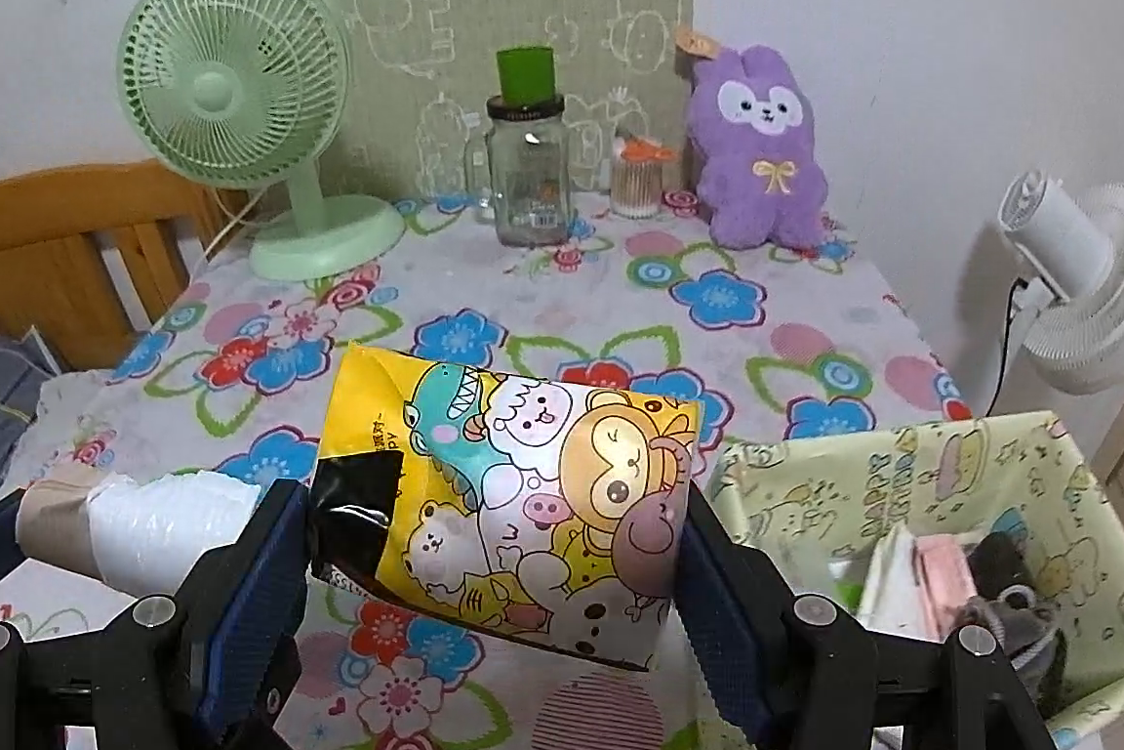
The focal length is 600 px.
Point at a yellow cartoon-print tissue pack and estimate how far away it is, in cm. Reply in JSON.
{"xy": [517, 497], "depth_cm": 10.0}
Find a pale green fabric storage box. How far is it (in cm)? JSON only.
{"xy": [967, 477], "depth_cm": 21.3}
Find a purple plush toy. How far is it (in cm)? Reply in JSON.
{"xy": [758, 159], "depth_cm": 51.1}
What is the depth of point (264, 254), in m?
0.603
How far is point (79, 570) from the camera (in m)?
0.128
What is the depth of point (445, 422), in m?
0.108
